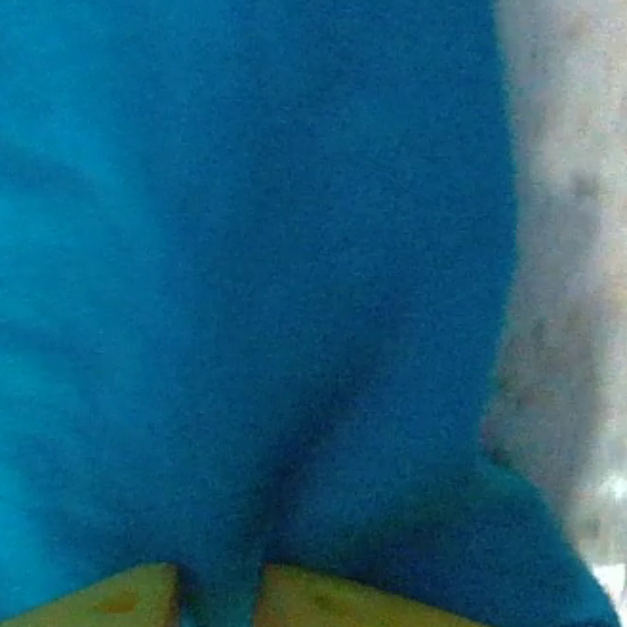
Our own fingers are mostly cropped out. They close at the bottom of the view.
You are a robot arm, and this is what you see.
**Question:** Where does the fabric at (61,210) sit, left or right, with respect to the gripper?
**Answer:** left

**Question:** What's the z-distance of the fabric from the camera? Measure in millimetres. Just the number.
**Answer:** 80

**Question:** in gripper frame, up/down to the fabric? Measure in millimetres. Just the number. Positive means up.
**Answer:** +48

